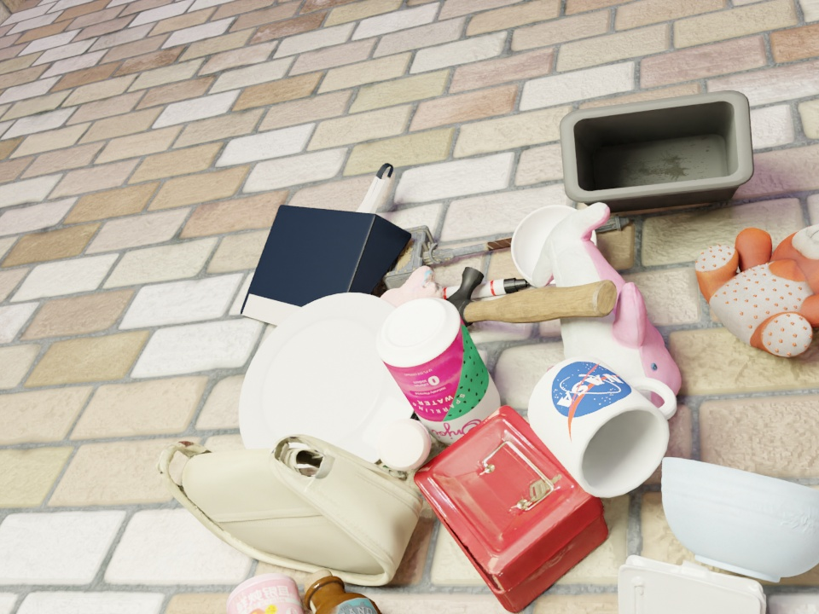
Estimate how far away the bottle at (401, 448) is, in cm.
80.1
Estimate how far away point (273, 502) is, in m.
0.710
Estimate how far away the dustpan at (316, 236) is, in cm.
109.1
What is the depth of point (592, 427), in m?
0.644
